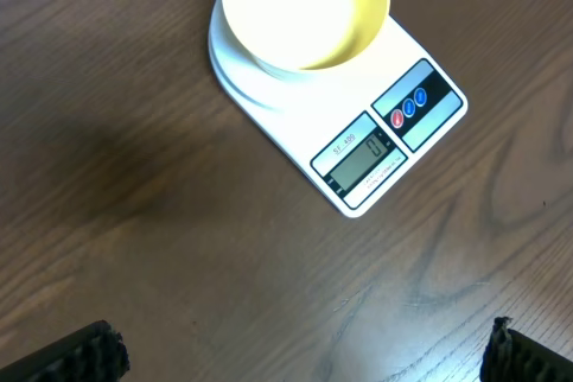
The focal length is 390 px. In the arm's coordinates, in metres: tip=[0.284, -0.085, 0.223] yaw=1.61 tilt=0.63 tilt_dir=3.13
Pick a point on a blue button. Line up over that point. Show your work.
Blue button: pixel (420, 95)
Spot straight below the gripper: (294, 300)
Gap right in the image: about 0.106 m
Gap up in the image: about 0.176 m
Image right, in the arm's axes = (cos(yaw), sin(yaw)) = (cos(1.61), sin(1.61)) = (-0.039, 0.999)
Image up, in the arm's axes = (-sin(yaw), cos(yaw)) = (-0.999, -0.039)
Move = gap right * image right + gap up * image up = 0.106 * (-0.039, 0.999) + 0.176 * (-0.999, -0.039) = (-0.180, 0.099) m
Goal = tip + move = (0.284, -0.085) + (-0.180, 0.099) = (0.104, 0.014) m
Length of the move = sqrt((-0.180)^2 + 0.099^2) = 0.205 m
Lined up already (within 0.02 m)? 0.205 >= 0.02, so no
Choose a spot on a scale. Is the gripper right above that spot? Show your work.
Scale: pixel (355, 119)
Spot straight below the gripper: (294, 300)
Gap right in the image: about 0.048 m
Gap up in the image: about 0.151 m
Image right, in the arm's axes = (cos(yaw), sin(yaw)) = (cos(1.61), sin(1.61)) = (-0.039, 0.999)
Image up, in the arm's axes = (-sin(yaw), cos(yaw)) = (-0.999, -0.039)
Move = gap right * image right + gap up * image up = 0.048 * (-0.039, 0.999) + 0.151 * (-0.999, -0.039) = (-0.153, 0.042) m
Goal = tip + move = (0.284, -0.085) + (-0.153, 0.042) = (0.131, -0.043) m
Length of the move = sqrt((-0.153)^2 + 0.042^2) = 0.159 m
Lined up (within 0.02 m)? 0.159 >= 0.02, so no
